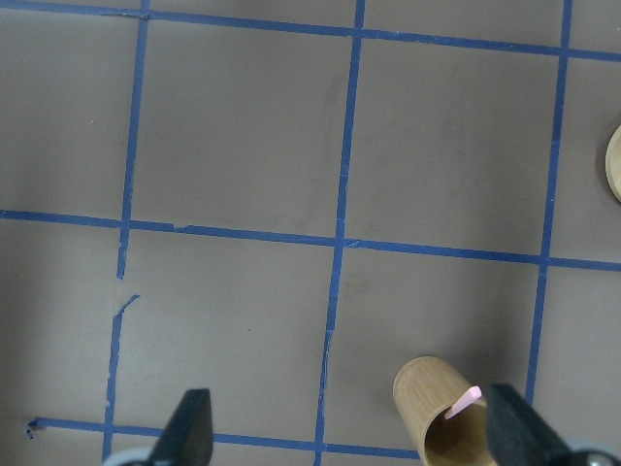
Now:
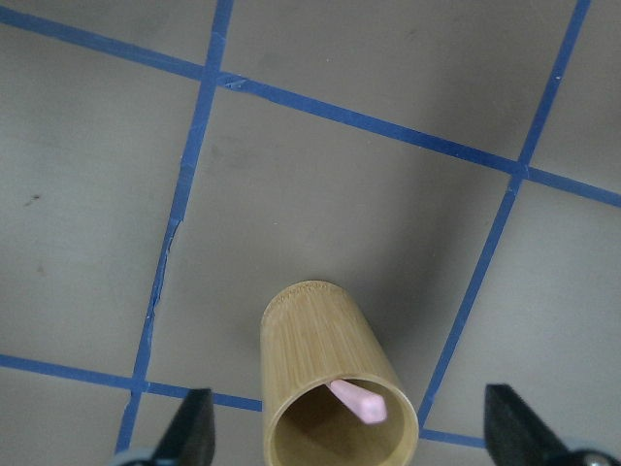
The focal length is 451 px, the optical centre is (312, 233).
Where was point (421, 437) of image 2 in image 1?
out of view
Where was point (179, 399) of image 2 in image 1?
[346, 455]
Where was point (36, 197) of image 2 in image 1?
[248, 330]
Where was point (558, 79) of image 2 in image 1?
[552, 200]
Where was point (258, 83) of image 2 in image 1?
[367, 240]
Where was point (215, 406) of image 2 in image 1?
[371, 457]
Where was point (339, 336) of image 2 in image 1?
[449, 384]
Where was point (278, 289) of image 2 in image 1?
[400, 366]
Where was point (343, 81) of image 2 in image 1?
[416, 229]
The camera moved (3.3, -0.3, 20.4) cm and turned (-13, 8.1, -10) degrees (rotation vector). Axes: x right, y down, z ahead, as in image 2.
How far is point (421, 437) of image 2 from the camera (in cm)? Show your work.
Same point in image 1: out of view, so can't triangulate
Estimated depth ≈ 39.5 cm
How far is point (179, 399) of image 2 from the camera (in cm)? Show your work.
Same point in image 1: (346, 455)
Lens distortion: small
Corrected for the turn = (346, 455) rotated by (13, -8.1, 10) degrees = (254, 337)
Shift in x = 254 - 179 = 75 px
Pixels from centre = 254 - 312 = -58 px
Depth = (focal length × move right - pixels from centre × move ahead) / shift = (451 × 3.3 - (-58) × 20.4) / 75 = (1488.3 - (-1183.2)) / 75 = 2671.5 / 75 = 35.6 cm
